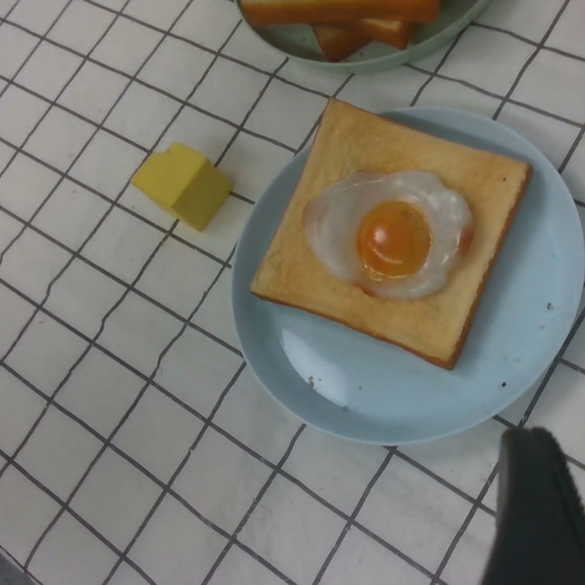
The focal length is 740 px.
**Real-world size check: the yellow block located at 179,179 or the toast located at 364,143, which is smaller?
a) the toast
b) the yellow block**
b) the yellow block

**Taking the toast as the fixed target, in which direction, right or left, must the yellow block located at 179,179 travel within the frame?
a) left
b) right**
b) right

